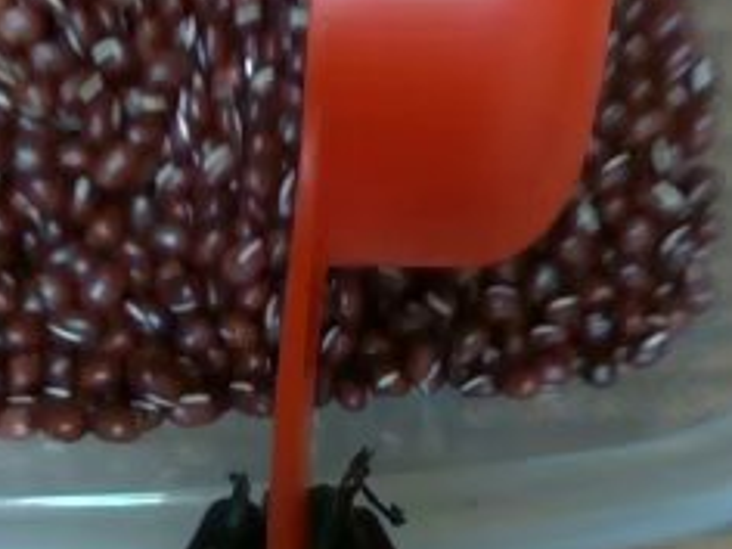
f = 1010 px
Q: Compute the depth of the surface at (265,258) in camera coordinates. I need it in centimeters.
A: Approximately 15.6 centimeters.
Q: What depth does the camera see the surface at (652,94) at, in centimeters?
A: Estimated at 15.9 centimeters.
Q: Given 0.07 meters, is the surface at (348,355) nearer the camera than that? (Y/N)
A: N
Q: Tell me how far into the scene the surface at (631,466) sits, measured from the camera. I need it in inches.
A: About 7.8 inches from the camera.
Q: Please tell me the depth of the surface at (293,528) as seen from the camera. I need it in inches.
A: 3.3 inches or so.
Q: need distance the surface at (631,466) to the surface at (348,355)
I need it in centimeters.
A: 6.9 centimeters or so.
